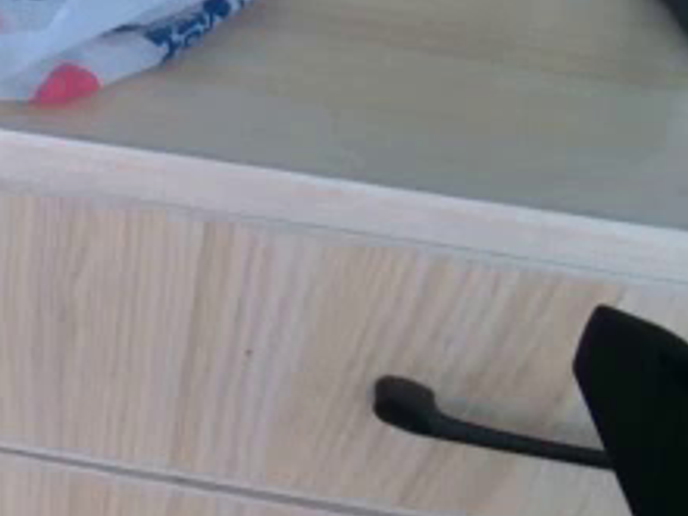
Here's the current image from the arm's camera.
How far apart are point 76,164 and point 598,198 in real space, point to point, in cm?
=> 16.1
Range to point 239,480, in cm?
=> 40.1
Given point 170,39 and point 101,145, return the one closer to the camera.
=> point 101,145
Distance of point 598,198 from the lens, in cm?
=> 34.7
Kindly provide the distance between point 239,480 and point 101,145. Answer in cm.
=> 15.4
Taking depth into account, what's the distance between point 170,39 and point 170,182, in cm?
=> 6.6
Estimate the distance from the camera to point 170,182. Answer in cm.
=> 31.8
depth from camera for point 501,60
Answer in cm.
=> 41.9
